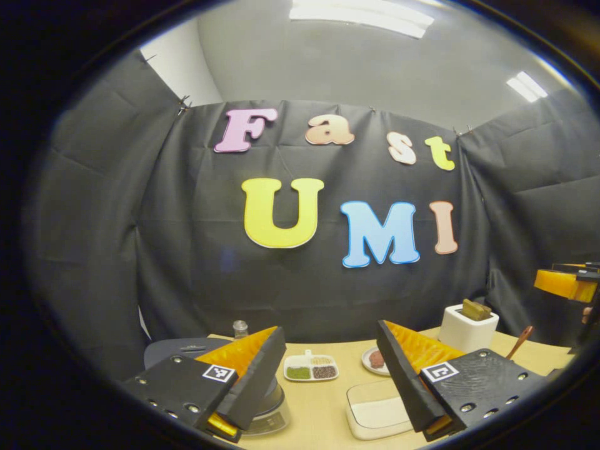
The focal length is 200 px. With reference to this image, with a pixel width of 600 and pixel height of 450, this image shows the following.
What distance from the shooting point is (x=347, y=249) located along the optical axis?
89.7cm

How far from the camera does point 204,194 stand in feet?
2.974

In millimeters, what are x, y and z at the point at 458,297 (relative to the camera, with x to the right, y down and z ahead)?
(950, 511, 863)

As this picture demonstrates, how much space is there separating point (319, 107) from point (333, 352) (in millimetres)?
1528

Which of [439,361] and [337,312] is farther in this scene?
[337,312]

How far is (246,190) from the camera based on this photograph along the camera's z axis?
3.014 feet

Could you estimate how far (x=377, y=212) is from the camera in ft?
3.033

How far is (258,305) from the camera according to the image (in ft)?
2.683

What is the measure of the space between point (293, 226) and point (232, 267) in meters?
0.347

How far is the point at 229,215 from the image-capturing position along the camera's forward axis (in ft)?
2.939

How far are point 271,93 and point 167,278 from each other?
2756mm

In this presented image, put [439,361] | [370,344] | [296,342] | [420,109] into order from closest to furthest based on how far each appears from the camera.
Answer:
1. [439,361]
2. [370,344]
3. [296,342]
4. [420,109]

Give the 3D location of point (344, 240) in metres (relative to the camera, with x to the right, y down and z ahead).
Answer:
(0.205, 0.084, 0.905)

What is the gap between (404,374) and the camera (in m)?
0.064

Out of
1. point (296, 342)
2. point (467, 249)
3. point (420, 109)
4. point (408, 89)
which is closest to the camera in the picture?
point (296, 342)

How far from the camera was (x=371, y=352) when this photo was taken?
59.3cm

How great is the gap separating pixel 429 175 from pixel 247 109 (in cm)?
126.1

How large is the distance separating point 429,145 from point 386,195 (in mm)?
612

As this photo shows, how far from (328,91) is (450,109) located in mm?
1736

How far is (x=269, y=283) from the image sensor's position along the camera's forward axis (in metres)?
0.843

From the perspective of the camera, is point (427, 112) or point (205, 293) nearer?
point (205, 293)

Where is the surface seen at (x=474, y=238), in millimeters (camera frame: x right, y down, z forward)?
(1050, 89, 876)
